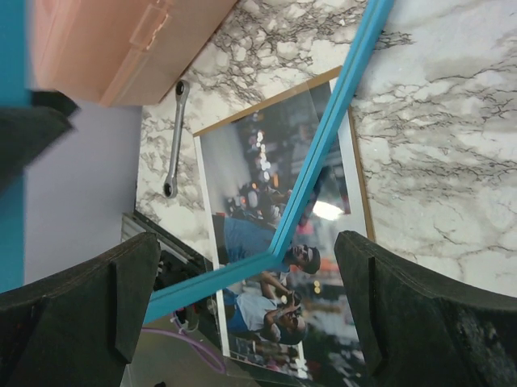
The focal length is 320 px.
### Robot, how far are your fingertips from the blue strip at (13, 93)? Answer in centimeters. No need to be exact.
13 centimeters.

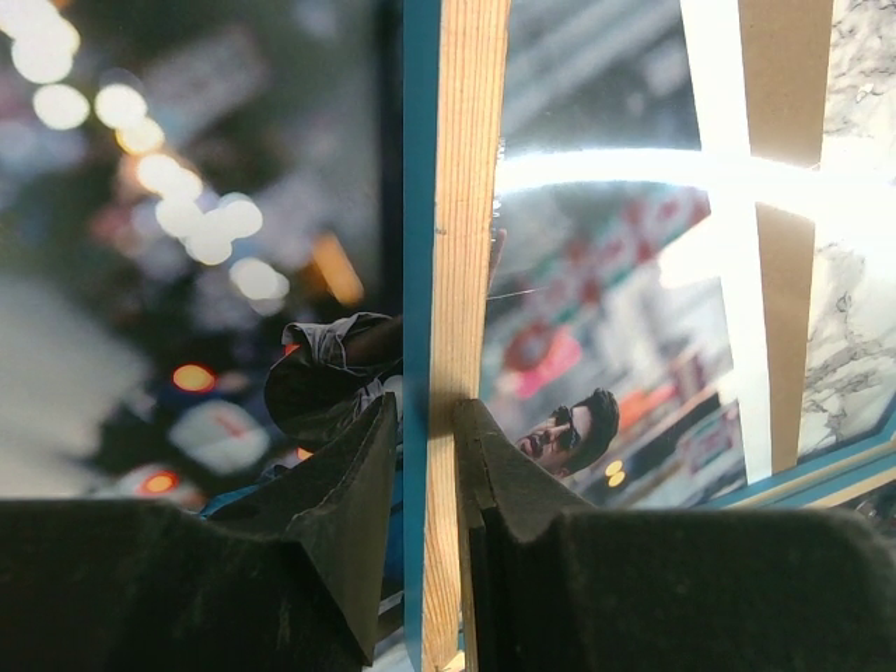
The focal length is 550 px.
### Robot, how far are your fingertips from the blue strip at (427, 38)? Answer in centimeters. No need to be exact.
9 centimeters.

